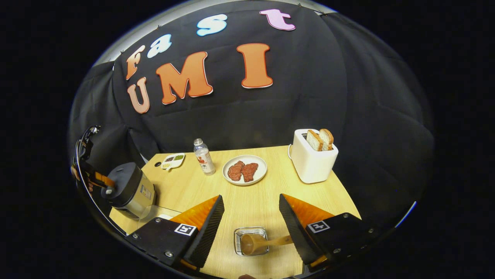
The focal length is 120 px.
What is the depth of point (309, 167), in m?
0.371
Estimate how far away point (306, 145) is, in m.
0.391
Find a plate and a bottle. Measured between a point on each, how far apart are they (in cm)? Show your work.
Plate: pixel (248, 159), depth ≈ 60.2 cm
Bottle: pixel (200, 150), depth ≈ 49.0 cm
Offset in the image plane ≈ 20.9 cm
Depth offset = 60.2 - 49.0 = 11.2 cm
Distance = sqrt(offset in the image plane^2 + depth offset^2) = sqrt(20.9^2 + 11.2^2) = 23.7 cm
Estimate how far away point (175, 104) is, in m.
0.644
